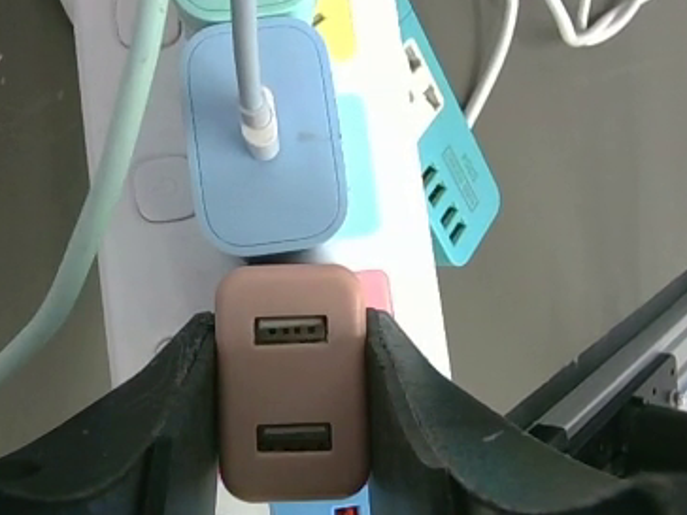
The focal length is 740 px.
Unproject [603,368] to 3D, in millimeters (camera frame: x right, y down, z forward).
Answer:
(187, 80, 550)

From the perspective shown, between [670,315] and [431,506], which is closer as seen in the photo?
[431,506]

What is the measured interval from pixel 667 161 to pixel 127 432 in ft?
1.98

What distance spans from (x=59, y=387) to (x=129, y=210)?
0.310ft

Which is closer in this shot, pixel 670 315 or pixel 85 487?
pixel 85 487

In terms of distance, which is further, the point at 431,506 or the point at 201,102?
the point at 201,102

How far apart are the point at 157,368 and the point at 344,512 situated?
70mm

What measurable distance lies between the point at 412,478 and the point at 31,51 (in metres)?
0.18

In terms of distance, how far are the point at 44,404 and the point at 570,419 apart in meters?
0.37

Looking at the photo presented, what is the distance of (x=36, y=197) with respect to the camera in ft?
0.71

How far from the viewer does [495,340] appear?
1.406ft

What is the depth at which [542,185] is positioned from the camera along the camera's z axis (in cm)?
45.4

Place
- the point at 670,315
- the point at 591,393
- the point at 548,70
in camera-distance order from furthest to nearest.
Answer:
the point at 670,315 > the point at 591,393 > the point at 548,70

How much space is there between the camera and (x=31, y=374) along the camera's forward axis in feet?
0.72

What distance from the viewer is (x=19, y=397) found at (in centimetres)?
21.7

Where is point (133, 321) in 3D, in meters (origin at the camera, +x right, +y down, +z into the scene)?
(-0.046, 0.014, 0.158)

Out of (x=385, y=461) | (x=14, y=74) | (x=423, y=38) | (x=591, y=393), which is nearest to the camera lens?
(x=385, y=461)

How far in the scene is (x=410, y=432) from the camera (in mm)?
89

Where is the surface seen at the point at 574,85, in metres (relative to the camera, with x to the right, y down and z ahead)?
(0.146, -0.109, 0.476)

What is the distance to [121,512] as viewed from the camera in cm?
6.9

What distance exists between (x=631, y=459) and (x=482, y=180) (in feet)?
0.97

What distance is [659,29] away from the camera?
57.7 centimetres

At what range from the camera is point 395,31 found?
0.576 ft
